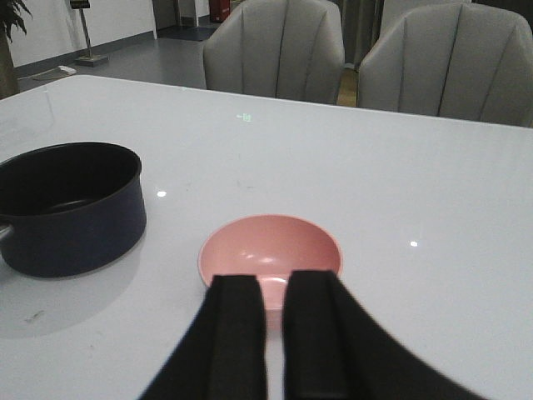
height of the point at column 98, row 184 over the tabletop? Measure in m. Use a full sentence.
Relative to the tabletop, the height of the point at column 98, row 184 is 0.029 meters.
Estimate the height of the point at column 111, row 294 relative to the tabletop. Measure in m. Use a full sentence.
The point at column 111, row 294 is 0.000 meters above the tabletop.
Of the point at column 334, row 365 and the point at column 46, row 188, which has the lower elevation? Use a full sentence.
Of the point at column 334, row 365 and the point at column 46, row 188, the point at column 46, row 188 is lower.
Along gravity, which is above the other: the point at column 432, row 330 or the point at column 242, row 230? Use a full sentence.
The one that's higher is the point at column 242, row 230.
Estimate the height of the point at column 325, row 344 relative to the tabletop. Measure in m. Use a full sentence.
Relative to the tabletop, the height of the point at column 325, row 344 is 0.238 meters.
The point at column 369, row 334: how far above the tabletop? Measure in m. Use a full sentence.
Measured up from the tabletop, the point at column 369, row 334 is at 0.241 meters.
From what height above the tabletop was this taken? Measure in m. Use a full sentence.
The lens's height over the tabletop is 0.306 meters.
